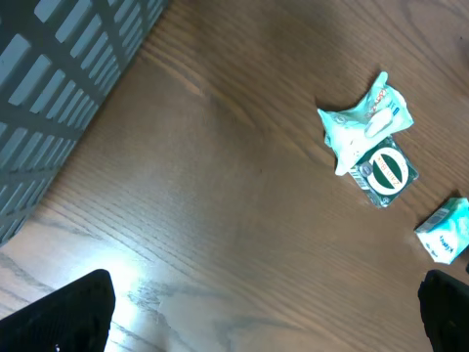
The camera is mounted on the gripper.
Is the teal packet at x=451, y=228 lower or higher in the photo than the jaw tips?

The teal packet at x=451, y=228 is higher in the photo.

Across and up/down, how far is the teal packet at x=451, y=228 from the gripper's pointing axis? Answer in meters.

It's 0.232 m right and 0.156 m down in the gripper's frame.

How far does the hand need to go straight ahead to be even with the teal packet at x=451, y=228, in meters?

About 0.252 m along the axis.

